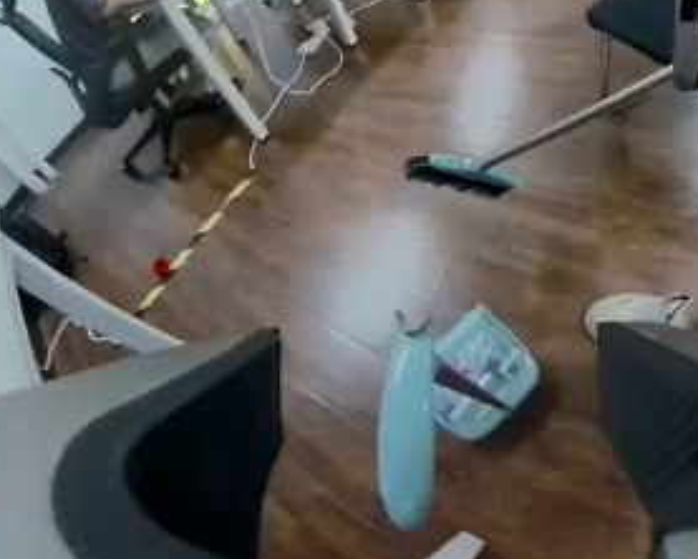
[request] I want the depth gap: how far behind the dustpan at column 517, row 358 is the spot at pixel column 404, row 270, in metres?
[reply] 0.29 m.
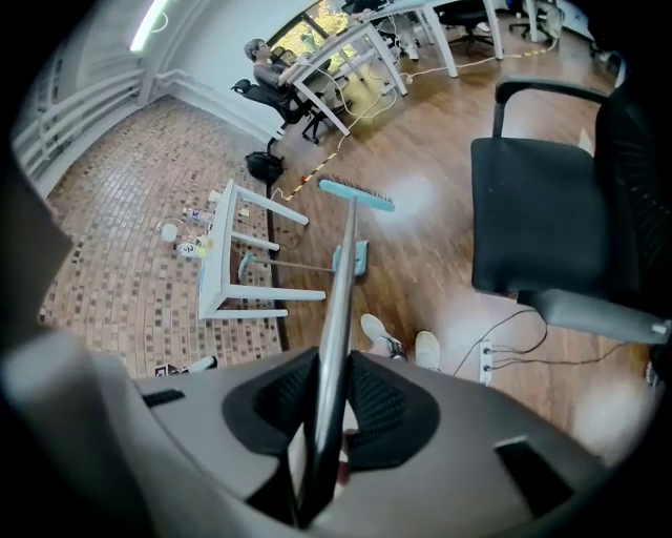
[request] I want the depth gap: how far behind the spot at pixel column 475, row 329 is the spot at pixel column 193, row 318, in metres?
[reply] 0.31 m.
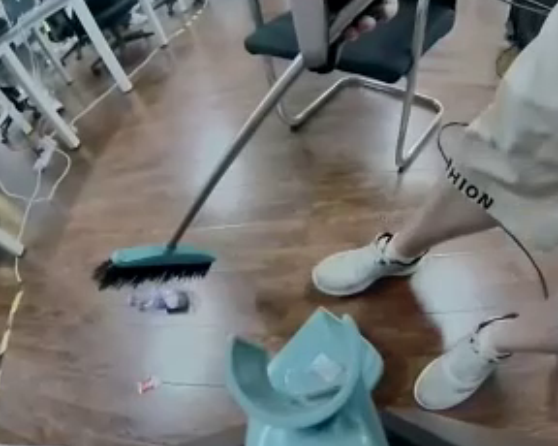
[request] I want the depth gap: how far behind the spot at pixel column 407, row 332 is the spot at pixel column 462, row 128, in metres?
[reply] 0.34 m.
